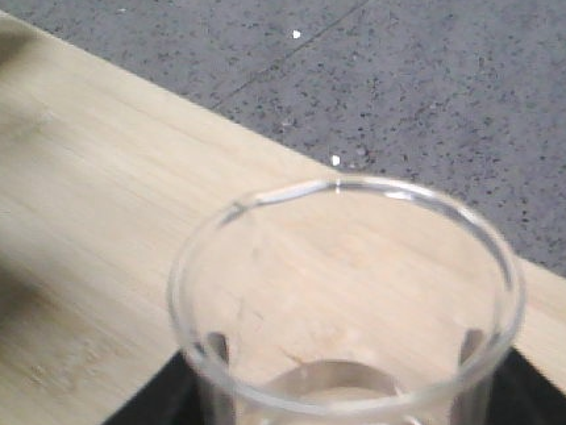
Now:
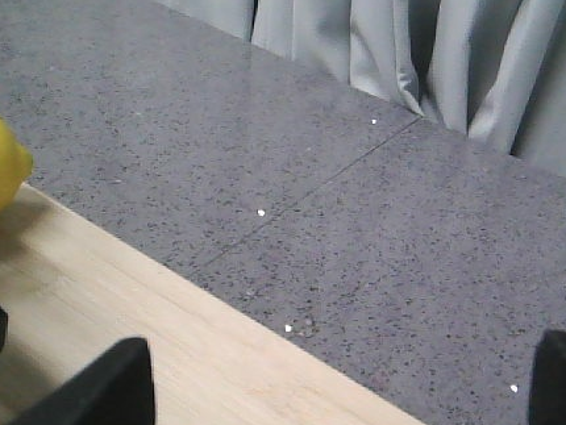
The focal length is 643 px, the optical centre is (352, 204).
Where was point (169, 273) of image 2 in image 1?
[181, 101]
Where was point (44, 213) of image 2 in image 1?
[25, 44]
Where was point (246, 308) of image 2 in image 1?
[282, 140]
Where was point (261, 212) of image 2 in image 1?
[296, 33]
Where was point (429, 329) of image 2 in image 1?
[517, 151]
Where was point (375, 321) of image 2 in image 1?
[446, 147]
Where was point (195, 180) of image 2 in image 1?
[214, 4]
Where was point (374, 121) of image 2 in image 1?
out of view
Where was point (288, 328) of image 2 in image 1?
[336, 159]
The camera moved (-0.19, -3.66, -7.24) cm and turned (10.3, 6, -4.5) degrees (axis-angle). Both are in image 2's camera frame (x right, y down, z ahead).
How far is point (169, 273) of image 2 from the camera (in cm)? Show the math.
Same point in image 1: (181, 101)
Lens distortion: small
Without the rotation = (181, 101) rotated by (-10.3, -6, 4.5) degrees = (114, 200)
Parallax in y = 200 - 273 = -73 px
Pixels from centre = 200 - 204 = -4 px
Depth = (focal length * move down - pixels from centre * move ahead) / parallax = (643 * (-3.66) - (-4) * (-7.24)) / (-73) = (-2353.38 - 28.96) / (-73) = -2382.34 / (-73) = 32.6 cm
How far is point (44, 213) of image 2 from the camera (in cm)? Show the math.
Same point in image 1: (25, 44)
Lens distortion: small
Without the rotation = (25, 44) rotated by (-10.3, -6, 4.5) degrees = (-43, 129)
Parallax in x = -43 - 44 = -87 px
Pixels from centre = -43 - 352 = -395 px
Depth = (focal length * move right - pixels from centre * move ahead) / parallax = (643 * (-0.19) - (-395) * (-7.24)) / (-87) = (-122.17 - 2859.8) / (-87) = -2981.97 / (-87) = 34.3 cm
